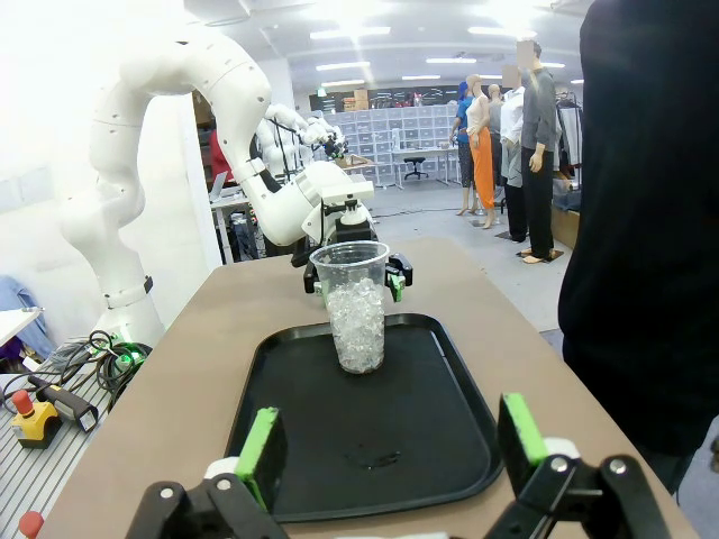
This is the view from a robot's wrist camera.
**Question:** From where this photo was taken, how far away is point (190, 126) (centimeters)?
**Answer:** Approximately 177.5 cm.

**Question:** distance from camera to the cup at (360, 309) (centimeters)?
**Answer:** The cup at (360, 309) sits about 44.7 cm away.

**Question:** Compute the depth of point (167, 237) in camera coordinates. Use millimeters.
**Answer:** 1848 mm, roughly.

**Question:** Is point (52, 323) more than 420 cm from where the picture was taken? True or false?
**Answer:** False

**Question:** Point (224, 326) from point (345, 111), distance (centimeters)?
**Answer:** roughly 551.1 cm

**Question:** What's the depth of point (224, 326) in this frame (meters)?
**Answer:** It's roughly 0.668 m from the lens.

